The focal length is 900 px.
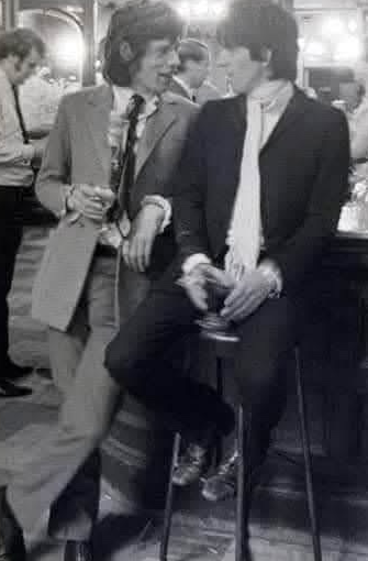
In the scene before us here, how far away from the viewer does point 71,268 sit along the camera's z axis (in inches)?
112

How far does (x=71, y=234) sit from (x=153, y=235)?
0.27m

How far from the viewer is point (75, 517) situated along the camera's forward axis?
9.47 feet

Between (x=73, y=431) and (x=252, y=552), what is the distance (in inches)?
30.7

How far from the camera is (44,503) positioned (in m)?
2.84

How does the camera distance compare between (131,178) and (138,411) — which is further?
(138,411)

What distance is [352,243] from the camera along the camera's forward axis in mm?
2971

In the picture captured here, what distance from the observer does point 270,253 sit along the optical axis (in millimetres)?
2709

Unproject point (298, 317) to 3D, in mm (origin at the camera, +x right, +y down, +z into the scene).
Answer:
(342, 109, 2714)

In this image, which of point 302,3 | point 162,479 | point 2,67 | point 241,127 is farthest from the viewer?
point 302,3

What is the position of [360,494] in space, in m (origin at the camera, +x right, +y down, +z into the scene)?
(0.60, 0.72, 3.14)

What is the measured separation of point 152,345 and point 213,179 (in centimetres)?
54

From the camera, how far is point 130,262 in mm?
2779

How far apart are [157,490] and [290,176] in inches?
50.9

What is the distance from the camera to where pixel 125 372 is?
271 cm

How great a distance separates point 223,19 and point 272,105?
0.32 meters

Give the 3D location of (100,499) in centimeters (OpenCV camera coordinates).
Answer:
(-31, 81, 346)

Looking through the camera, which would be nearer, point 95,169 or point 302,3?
point 95,169

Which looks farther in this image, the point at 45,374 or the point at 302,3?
the point at 302,3

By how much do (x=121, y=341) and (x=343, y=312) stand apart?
803mm

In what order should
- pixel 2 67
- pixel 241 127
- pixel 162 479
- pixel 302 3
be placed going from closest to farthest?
1. pixel 241 127
2. pixel 162 479
3. pixel 2 67
4. pixel 302 3

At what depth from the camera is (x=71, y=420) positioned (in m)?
2.82

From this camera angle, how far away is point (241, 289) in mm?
2606
